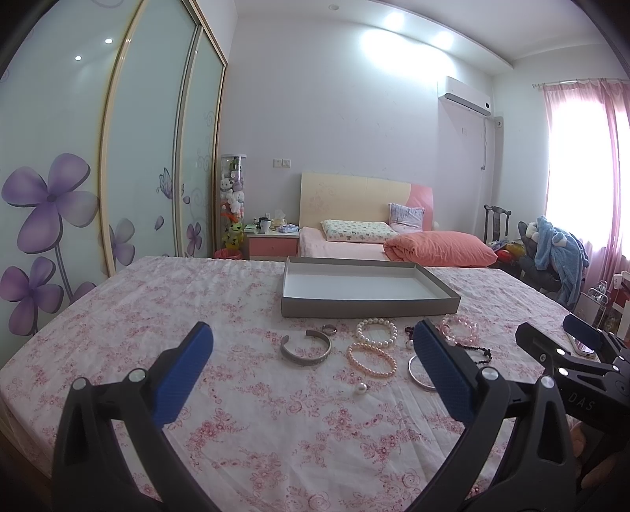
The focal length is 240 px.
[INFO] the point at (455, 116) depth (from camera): 228cm
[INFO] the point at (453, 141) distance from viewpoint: 238cm
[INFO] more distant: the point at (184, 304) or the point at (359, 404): the point at (184, 304)
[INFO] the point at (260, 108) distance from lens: 209cm
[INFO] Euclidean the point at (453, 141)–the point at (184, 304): 317cm
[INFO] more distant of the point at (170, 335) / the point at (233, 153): the point at (233, 153)
